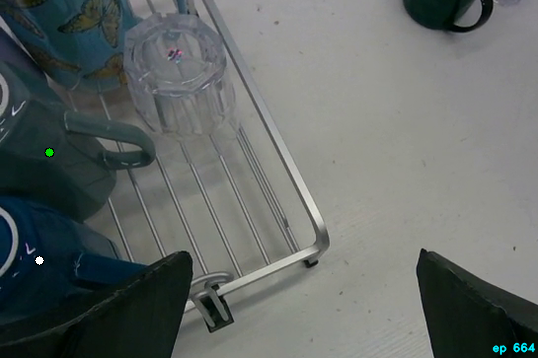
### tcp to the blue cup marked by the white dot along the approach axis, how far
29 mm.

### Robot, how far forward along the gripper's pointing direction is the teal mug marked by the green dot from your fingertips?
98 mm.

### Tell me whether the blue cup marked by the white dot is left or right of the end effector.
Left.

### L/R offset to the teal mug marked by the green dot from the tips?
Left: 152 mm.

